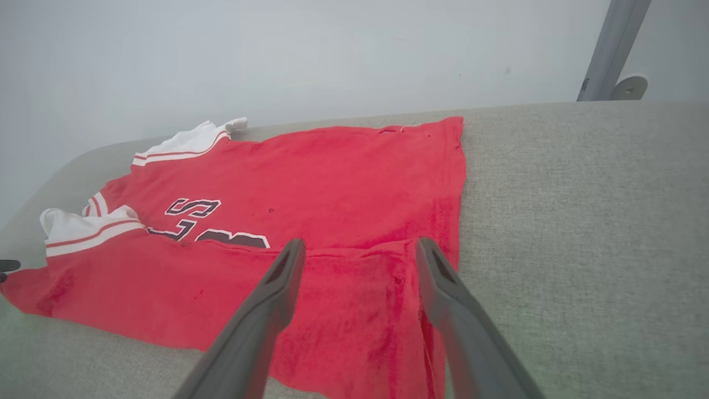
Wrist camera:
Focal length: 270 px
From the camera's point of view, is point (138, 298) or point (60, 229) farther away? Point (60, 229).
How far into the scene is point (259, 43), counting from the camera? 46.1 centimeters.
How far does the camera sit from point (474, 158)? 25.2 centimeters.
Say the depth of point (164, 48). 50.1 centimeters.
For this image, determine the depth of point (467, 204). 22.4 centimeters.
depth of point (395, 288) 17.8 centimeters.
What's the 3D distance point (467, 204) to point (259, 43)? 43.9 centimeters.
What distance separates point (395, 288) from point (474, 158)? 14.7 centimeters.
